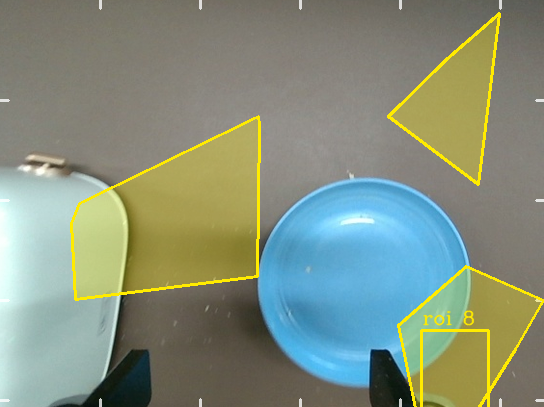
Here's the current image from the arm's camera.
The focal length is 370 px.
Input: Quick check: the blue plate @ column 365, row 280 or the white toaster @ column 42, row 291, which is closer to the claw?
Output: the white toaster
